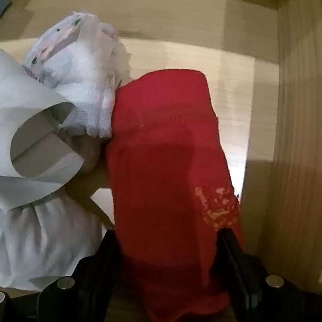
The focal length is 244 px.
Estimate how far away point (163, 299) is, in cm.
9.4
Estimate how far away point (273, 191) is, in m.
0.130
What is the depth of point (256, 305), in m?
0.065
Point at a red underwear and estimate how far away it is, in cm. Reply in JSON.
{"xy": [169, 182], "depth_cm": 10.0}
